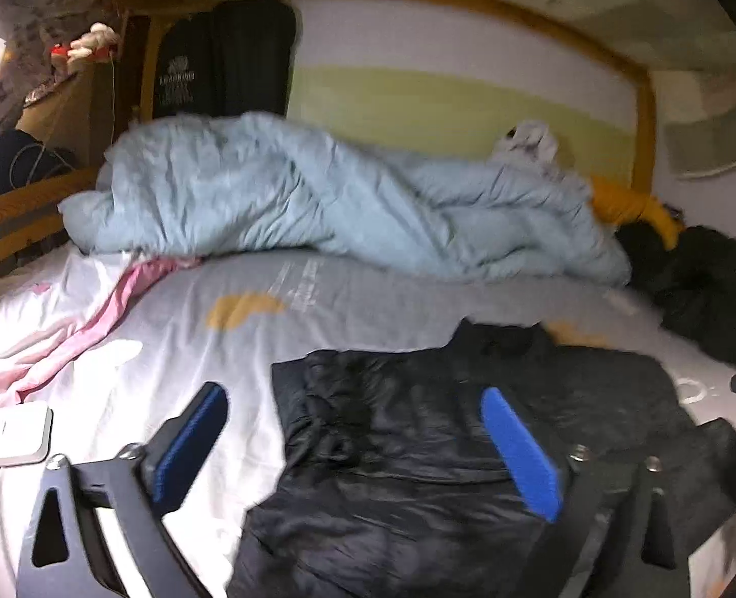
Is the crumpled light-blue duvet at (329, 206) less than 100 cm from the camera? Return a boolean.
true

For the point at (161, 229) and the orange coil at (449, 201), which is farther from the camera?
not in this picture

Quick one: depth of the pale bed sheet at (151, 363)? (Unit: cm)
31.7

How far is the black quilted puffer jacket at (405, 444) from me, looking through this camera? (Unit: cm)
24.1

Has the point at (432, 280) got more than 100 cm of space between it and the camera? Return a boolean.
false

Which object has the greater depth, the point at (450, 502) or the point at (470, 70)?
point at (470, 70)

